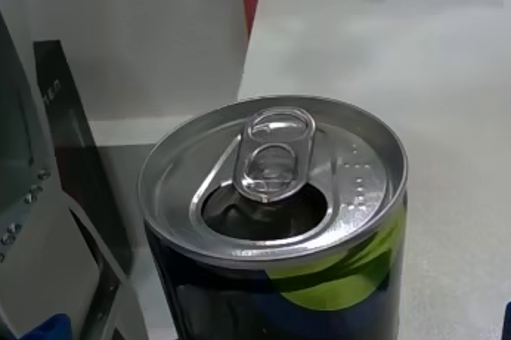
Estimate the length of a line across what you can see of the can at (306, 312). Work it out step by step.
True size ≈ 4.5 cm
Endpoints: (170, 308), (397, 316)
Size in the image = √((397 − 170)² + (316 − 308)²) = 227 px
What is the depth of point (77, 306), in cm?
41.3
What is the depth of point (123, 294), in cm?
49.6
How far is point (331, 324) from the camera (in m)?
0.10
